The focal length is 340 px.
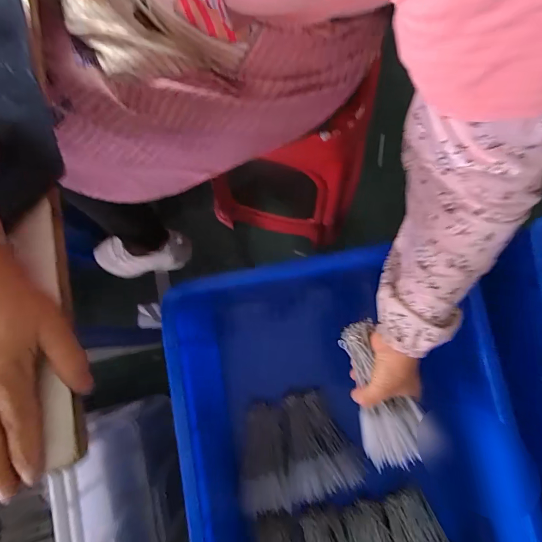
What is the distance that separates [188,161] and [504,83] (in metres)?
0.373

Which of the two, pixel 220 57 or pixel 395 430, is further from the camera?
pixel 395 430

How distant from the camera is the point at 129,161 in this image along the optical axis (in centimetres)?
45.7

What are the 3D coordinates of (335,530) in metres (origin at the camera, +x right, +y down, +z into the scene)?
(0.108, 0.435, 0.575)

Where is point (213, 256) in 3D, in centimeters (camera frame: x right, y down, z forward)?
(-15.7, -4.0, 94.3)

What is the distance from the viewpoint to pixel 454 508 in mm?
564

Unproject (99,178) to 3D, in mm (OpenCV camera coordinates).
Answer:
(-244, -131, 488)

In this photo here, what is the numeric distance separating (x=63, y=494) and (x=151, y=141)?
45.8cm

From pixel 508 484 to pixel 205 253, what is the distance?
0.767 m

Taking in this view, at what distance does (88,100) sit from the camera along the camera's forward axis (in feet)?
1.239

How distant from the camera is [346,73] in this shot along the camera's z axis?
1.243 ft

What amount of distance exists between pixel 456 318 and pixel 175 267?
60.6cm

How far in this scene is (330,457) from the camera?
583mm

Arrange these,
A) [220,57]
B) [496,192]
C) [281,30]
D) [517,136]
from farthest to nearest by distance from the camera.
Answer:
[220,57]
[281,30]
[496,192]
[517,136]

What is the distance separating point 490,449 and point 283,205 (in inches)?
25.32

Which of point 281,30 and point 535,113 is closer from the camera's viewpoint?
point 535,113

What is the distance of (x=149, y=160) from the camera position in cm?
45.9

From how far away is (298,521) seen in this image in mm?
572

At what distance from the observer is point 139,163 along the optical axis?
0.463 meters

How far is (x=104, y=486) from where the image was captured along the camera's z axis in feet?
1.726

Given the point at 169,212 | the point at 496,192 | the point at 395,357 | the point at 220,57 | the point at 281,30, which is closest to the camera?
the point at 496,192

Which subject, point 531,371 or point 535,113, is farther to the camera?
point 531,371

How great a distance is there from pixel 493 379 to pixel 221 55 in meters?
0.486
